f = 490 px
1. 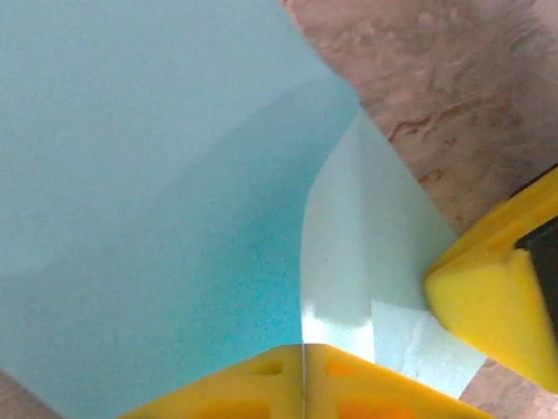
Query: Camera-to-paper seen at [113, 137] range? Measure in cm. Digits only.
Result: 10.5
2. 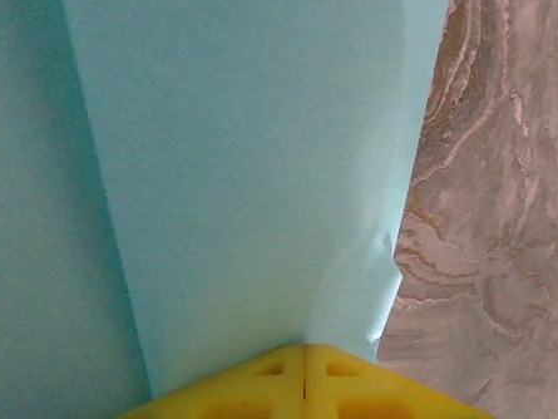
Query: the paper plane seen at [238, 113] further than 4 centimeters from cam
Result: Yep.
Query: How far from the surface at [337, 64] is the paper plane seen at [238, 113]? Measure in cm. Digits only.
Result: 1.9
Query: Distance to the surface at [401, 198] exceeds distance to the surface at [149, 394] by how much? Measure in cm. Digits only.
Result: 2.3
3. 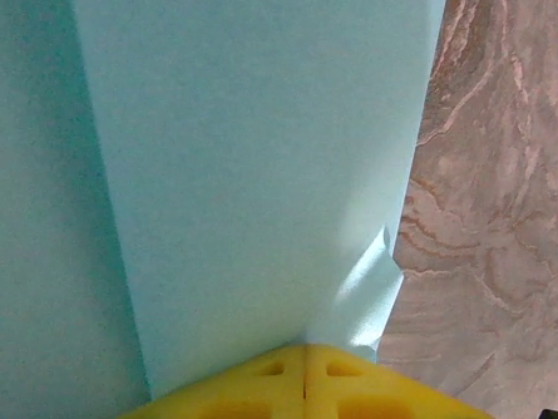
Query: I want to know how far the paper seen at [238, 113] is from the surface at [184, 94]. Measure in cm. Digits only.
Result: 0.9
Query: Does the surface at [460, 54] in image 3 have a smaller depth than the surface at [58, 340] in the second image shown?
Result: Nope.
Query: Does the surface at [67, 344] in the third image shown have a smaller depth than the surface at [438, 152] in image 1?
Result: Yep.
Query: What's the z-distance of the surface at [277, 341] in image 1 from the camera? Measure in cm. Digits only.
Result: 12.1
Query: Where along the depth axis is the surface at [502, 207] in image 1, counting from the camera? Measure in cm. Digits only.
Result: 14.1
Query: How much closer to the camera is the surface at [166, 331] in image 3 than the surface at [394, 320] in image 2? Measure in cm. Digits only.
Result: 4.1
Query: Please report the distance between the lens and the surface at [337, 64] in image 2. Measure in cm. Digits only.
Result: 7.4
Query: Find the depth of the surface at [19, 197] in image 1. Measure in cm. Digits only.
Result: 9.8
